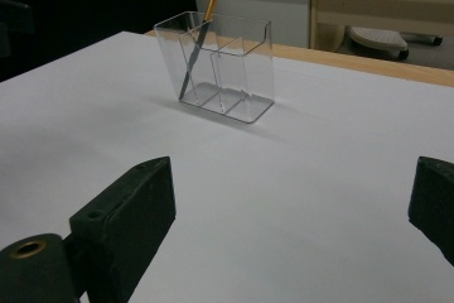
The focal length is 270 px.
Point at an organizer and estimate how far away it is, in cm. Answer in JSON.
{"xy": [236, 70], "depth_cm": 28.2}
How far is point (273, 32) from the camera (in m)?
1.53
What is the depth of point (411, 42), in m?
1.85
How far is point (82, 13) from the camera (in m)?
1.13
